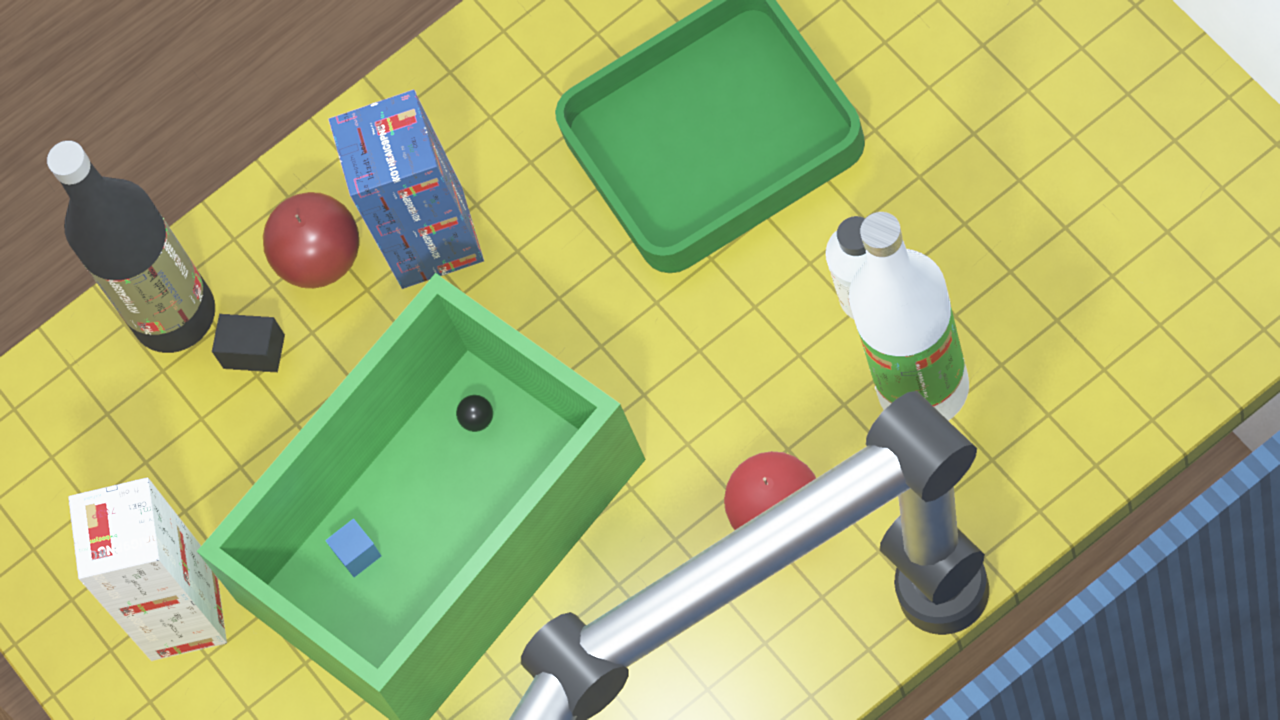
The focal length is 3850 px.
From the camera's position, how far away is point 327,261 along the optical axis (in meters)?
3.248

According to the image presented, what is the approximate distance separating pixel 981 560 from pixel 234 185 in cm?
77.7

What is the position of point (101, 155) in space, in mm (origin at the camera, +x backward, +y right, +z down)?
(-4459, -624, -237)

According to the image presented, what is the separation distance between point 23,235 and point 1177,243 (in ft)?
5.594

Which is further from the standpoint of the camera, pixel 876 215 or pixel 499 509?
pixel 499 509

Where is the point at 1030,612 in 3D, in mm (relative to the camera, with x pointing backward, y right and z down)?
(-4040, 410, 265)

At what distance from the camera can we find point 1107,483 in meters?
3.107

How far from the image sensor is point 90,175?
306.4 cm

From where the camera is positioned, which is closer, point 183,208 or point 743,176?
point 743,176

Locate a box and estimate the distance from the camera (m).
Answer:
[146, 569], 3.020 m

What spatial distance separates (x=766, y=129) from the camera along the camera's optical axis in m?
3.286

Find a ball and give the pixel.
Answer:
(474, 413)

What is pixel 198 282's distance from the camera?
3265 millimetres

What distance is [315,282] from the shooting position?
10.702ft

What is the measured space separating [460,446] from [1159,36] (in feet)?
2.248

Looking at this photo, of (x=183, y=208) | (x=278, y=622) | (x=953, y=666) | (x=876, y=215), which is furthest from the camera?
(x=183, y=208)

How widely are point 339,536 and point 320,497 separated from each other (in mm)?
38

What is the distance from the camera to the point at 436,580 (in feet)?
10.408

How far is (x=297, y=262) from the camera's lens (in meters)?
3.245
